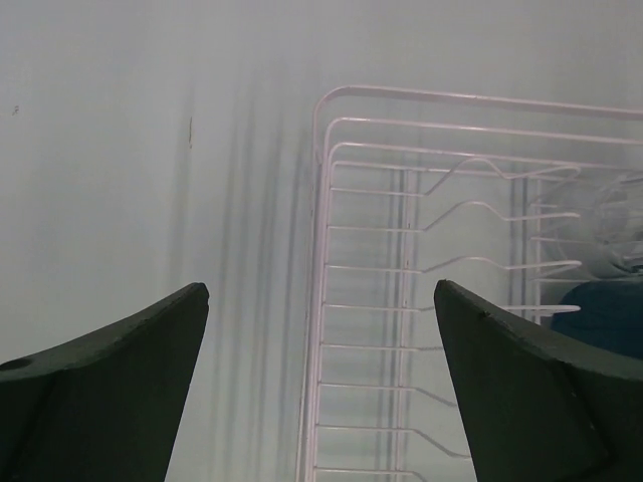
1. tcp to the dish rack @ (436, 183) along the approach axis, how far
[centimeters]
16.8 cm
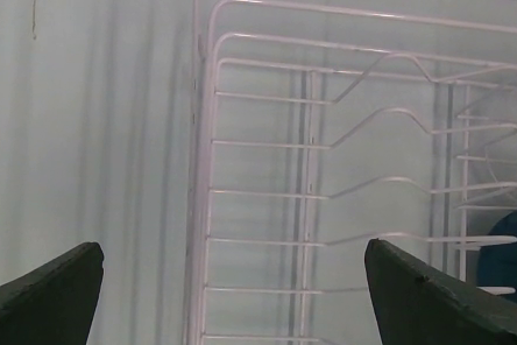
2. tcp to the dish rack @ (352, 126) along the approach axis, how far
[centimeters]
15.4 cm
